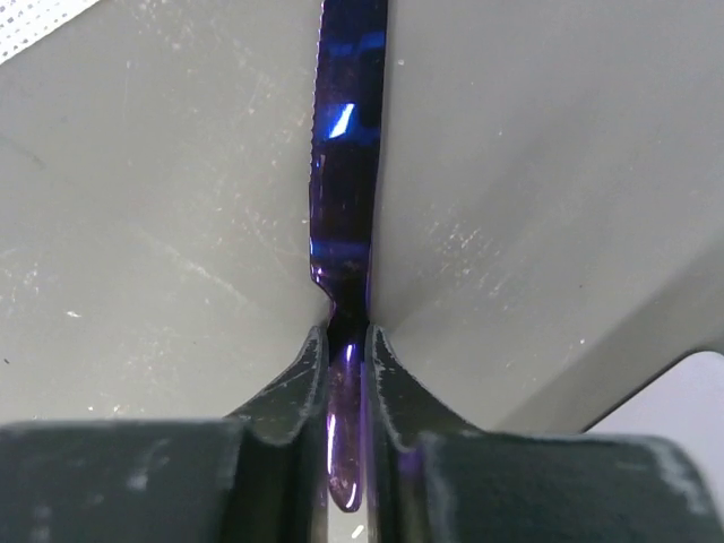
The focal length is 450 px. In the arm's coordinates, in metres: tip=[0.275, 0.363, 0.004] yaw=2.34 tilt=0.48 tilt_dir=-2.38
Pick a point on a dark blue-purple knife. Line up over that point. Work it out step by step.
Dark blue-purple knife: at (353, 33)
Spot straight below the gripper: (350, 335)
Offset right in the image ≈ 0.001 m
Offset up in the image ≈ 0.089 m
Image right, in the arm's axes = (cos(yaw), sin(yaw)) = (cos(2.34), sin(2.34)) = (-0.696, 0.718)
Image up, in the arm's axes = (-sin(yaw), cos(yaw)) = (-0.718, -0.696)
Move = offset right · image right + offset up · image up = 0.001 · (-0.696, 0.718) + 0.089 · (-0.718, -0.696) = (-0.065, -0.061) m
Target = tip + move = (0.275, 0.363) + (-0.065, -0.061) = (0.210, 0.302) m
Distance to move = √((-0.065)² + (-0.061)²) = 0.089 m
Lined up before the move (within 0.02 m)? 0.089 ≥ 0.02, so no
